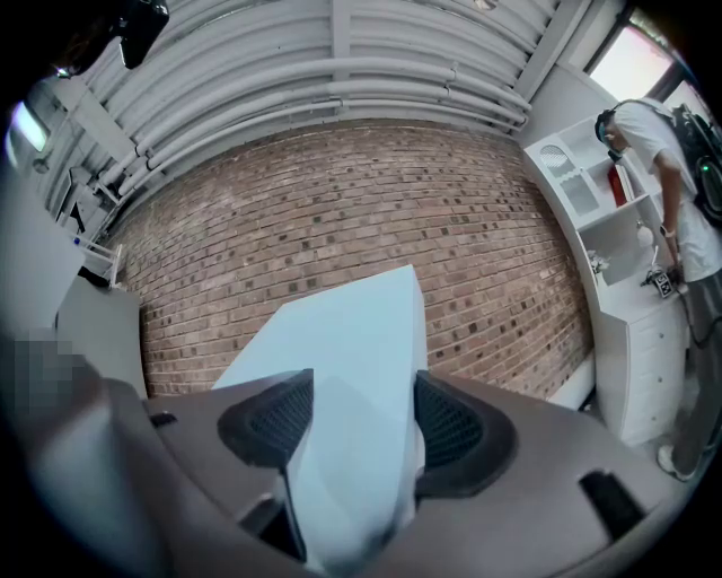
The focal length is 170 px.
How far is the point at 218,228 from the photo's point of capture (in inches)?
29.00

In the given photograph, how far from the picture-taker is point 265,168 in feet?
2.772

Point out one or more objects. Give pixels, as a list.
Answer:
- folder (350,326)

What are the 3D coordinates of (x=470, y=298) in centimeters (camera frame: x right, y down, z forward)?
(49.8, 4.5, 71.6)

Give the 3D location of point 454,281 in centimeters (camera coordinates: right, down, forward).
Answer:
(41.4, -3.4, 72.9)

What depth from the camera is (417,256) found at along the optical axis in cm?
74.5

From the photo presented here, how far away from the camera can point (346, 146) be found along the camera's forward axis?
0.913 meters

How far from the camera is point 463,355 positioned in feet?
2.150

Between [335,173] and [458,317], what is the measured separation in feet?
3.207

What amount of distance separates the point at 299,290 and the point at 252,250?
32.6cm

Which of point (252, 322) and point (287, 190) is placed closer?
point (252, 322)

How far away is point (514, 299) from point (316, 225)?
1.084m

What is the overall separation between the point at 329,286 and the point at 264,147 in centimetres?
116.6

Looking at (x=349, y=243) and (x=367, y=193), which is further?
(x=367, y=193)

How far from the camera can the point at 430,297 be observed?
705mm

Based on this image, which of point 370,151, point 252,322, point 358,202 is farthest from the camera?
point 370,151

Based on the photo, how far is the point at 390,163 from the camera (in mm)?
887

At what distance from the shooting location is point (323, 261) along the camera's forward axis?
2.349 ft
